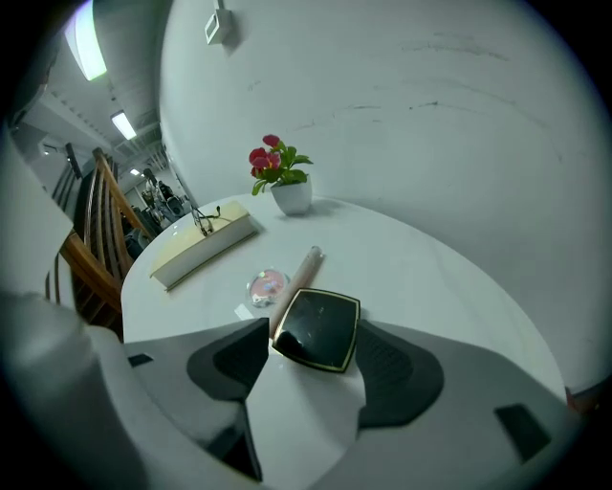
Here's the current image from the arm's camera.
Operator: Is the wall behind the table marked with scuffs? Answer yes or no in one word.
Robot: Yes
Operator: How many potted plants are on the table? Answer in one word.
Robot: One
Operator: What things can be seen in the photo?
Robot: A potted plant with flowers, a thick book with glasses on it, a pink tube, a small round container, a dark square item with a gold edge, a table and wooden chairs are in view.
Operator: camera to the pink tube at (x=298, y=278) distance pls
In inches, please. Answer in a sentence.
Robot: That's 6 in.
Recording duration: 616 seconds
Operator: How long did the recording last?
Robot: The recording lasted 616 seconds.
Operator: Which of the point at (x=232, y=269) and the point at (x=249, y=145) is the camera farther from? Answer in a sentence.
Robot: That would be the point at (x=249, y=145).
